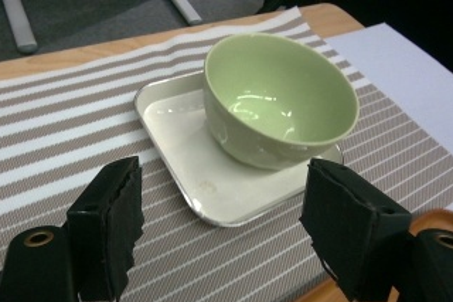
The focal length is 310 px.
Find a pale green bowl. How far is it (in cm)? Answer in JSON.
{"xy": [282, 99], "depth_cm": 28.5}
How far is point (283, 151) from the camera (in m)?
0.207
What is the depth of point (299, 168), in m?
0.270
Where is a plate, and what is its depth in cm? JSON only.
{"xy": [231, 190], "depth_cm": 24.4}
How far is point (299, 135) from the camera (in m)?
0.274
